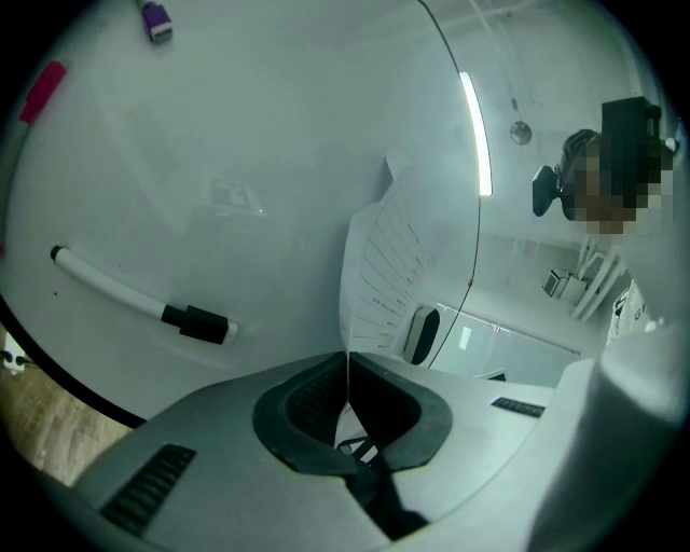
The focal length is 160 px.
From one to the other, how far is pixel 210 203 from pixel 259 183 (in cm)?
3.0

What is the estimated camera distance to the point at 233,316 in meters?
0.093

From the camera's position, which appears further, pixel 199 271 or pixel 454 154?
pixel 454 154

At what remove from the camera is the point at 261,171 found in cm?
8.2

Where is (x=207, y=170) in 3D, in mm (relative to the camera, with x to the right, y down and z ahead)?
(-74, -58, 63)

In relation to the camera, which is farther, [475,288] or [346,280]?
[475,288]

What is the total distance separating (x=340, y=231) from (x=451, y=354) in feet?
6.471

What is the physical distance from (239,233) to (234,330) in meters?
0.064

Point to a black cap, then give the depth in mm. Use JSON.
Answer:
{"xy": [203, 325], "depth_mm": 79}

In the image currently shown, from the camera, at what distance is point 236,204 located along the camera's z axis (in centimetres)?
7.9

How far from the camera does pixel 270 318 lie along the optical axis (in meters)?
0.110

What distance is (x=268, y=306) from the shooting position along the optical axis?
107 mm

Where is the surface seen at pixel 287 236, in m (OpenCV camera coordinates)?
(-0.038, -0.027, 0.104)

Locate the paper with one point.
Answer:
[377, 268]

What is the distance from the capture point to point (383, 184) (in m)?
0.145

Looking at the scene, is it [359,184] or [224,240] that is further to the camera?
[359,184]

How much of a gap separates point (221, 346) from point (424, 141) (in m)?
0.317

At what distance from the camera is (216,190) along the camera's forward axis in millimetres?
70

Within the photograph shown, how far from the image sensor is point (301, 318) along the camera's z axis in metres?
0.128
